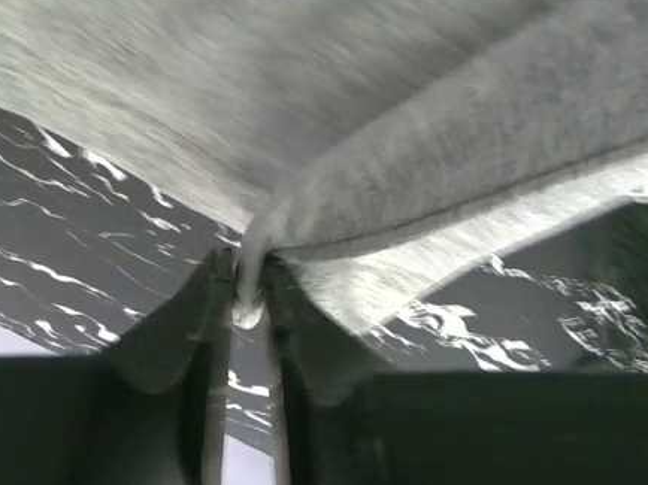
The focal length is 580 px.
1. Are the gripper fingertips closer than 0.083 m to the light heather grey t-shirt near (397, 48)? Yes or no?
yes
